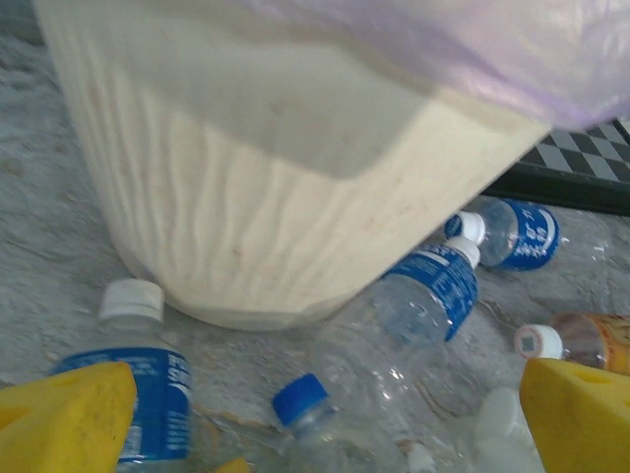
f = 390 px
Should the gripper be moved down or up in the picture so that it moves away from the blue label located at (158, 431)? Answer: Up
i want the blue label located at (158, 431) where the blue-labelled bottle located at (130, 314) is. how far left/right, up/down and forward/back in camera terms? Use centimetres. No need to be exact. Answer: Left 3 cm, up 4 cm, forward 4 cm
